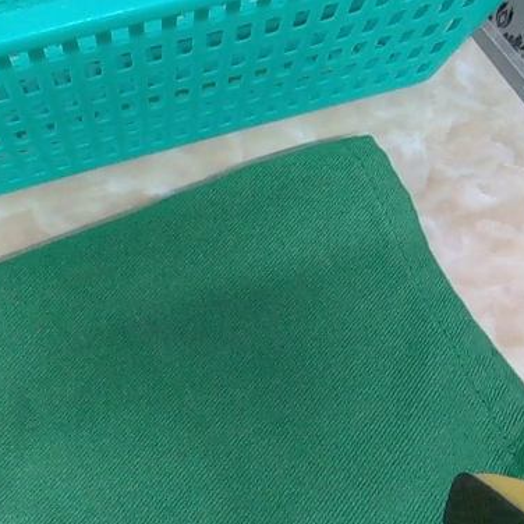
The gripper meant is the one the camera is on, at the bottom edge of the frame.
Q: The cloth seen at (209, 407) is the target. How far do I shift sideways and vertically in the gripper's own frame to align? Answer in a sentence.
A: It's 0.4 inches right and 2.1 inches down in the gripper's frame.
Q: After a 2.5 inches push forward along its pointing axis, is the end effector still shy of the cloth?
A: Yes.
